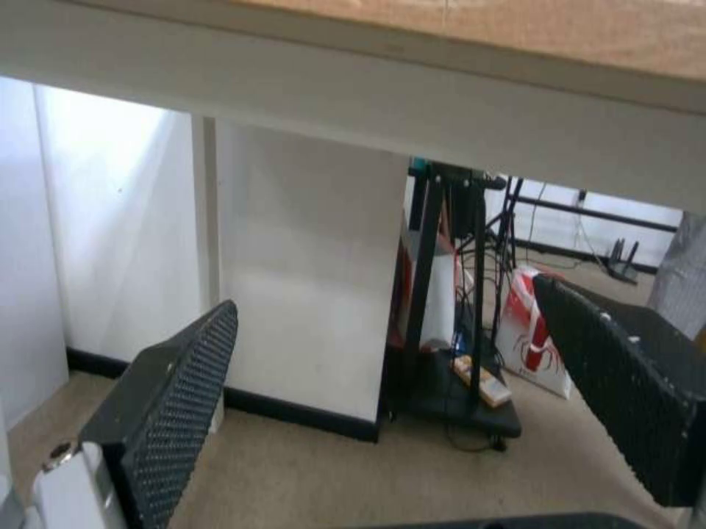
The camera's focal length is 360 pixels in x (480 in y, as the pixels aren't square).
In this image, the depth of the spot at (515,31) is roughly 15.1 centimetres.
In this image, the depth of the spot at (580,206) is roughly 278.9 centimetres.
In this image, the depth of the spot at (419,441) is roughly 105.7 centimetres.
In this image, the depth of the spot at (408,403) is roughly 106.6 centimetres.
In this image, the depth of the spot at (521,238) is roughly 295.1 centimetres.
